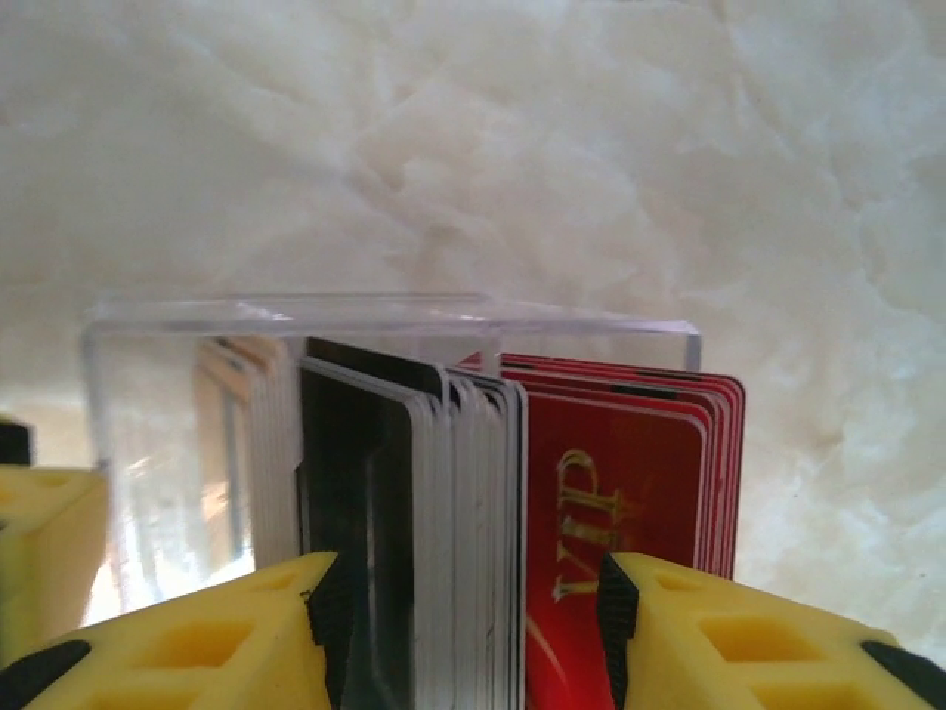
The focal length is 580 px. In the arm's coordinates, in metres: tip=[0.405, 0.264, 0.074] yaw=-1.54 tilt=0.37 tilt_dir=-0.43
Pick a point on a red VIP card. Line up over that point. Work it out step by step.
Red VIP card: pixel (615, 459)
Where the gripper would land: (477, 581)
Gap right in the picture ≈ 0.024 m
Gap up in the picture ≈ 0.018 m
Picture right, in the arm's axes = (cos(yaw), sin(yaw)) = (cos(-1.54), sin(-1.54)) = (0.031, -1.000)
Picture up, in the arm's axes = (-sin(yaw), cos(yaw)) = (1.000, 0.031)
Move = gap right · picture right + gap up · picture up = 0.024 · (0.031, -1.000) + 0.018 · (1.000, 0.031) = (0.019, -0.023) m
Goal = tip + move = (0.405, 0.264) + (0.019, -0.023) = (0.424, 0.241) m
Distance to move = √(0.019² + (-0.023)²) = 0.030 m
Lined up to begin with (within 0.02 m)? 0.030 ≥ 0.02, so no
